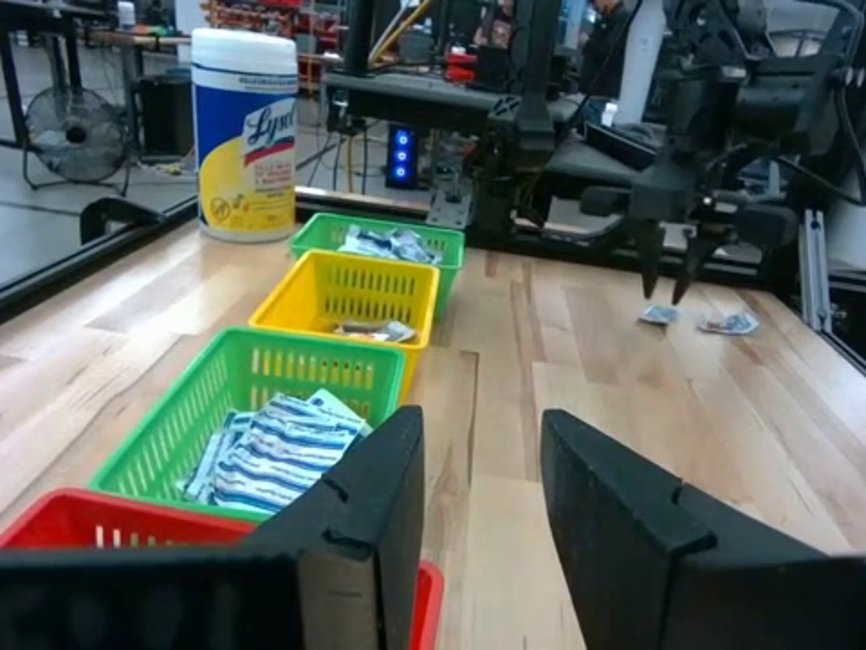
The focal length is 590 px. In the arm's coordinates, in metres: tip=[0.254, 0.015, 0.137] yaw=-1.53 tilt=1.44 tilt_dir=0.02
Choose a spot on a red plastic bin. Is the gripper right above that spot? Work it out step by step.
Red plastic bin: at (87, 529)
Going straight down, the gripper lands: below the picture
Gap right in the picture ≈ -0.135 m
Gap up in the picture ≈ 0.080 m
Picture right, in the arm's axes = (cos(yaw), sin(yaw)) = (cos(-1.53), sin(-1.53)) = (0.041, -0.999)
Picture up, in the arm's axes = (-sin(yaw), cos(yaw)) = (0.999, 0.041)
Move = gap right × picture right + gap up × picture up = -0.135 × (0.041, -0.999) + 0.080 × (0.999, 0.041) = (0.074, 0.138) m
New position = tip + move = (0.254, 0.015) + (0.074, 0.138) = (0.328, 0.153) m
Distance to move = √(0.074² + 0.138²) = 0.157 m
Lined up (within 0.02 m)? 0.157 ≥ 0.02, so no
